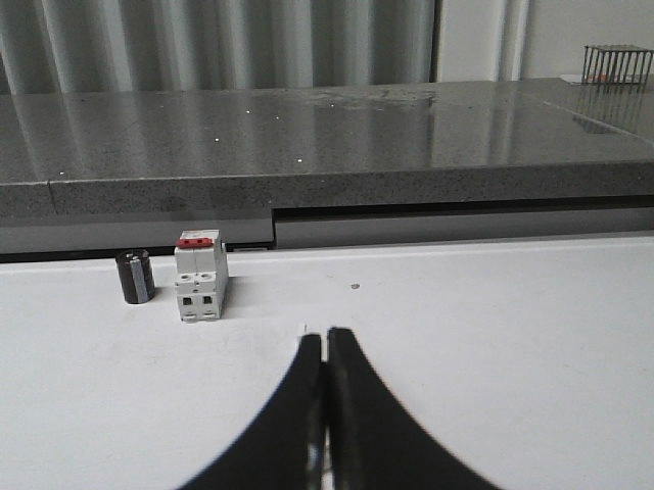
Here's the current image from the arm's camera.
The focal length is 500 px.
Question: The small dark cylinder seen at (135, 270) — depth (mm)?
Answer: 475 mm

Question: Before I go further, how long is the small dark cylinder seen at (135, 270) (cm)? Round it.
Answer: 5 cm

